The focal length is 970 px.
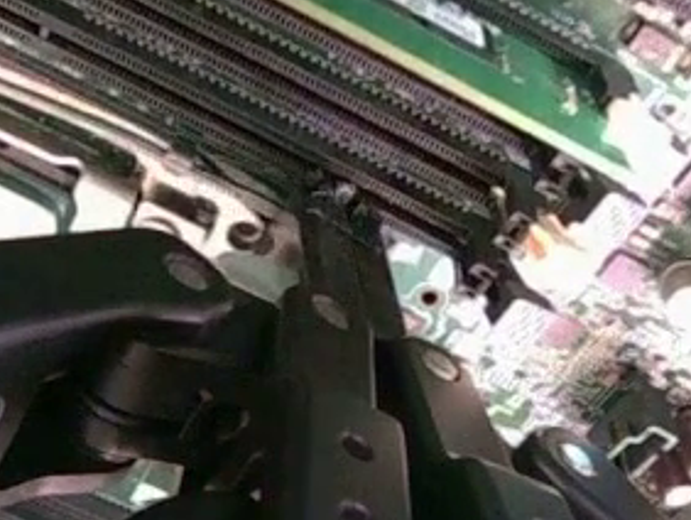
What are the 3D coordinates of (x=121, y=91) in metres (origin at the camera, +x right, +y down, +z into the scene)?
(-0.034, -0.025, 0.145)

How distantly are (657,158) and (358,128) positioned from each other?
0.04 m

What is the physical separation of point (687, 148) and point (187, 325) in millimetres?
80

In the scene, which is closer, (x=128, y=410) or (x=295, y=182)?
(x=128, y=410)

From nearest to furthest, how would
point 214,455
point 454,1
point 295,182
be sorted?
point 214,455
point 454,1
point 295,182

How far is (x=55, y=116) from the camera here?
0.15m

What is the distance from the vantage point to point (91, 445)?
107 millimetres

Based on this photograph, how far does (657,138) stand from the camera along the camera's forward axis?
0.13 meters

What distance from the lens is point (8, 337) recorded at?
88 millimetres

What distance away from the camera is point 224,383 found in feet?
0.35

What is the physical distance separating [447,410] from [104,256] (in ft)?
0.14

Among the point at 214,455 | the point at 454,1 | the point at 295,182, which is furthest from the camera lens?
the point at 295,182

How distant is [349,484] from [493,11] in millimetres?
72

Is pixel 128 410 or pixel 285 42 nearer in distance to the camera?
pixel 128 410

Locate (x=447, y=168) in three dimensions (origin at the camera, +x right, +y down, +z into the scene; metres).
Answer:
(0.015, -0.013, 0.147)

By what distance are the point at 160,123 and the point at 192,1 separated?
0.069ft

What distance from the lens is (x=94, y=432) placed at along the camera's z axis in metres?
0.11

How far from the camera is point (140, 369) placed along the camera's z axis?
104 millimetres

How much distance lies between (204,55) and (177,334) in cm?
4.9

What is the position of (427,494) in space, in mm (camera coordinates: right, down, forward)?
(9, 25, 103)

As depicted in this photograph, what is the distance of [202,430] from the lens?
4.29 inches

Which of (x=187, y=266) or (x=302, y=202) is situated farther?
(x=302, y=202)

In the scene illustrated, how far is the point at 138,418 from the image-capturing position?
0.11 m
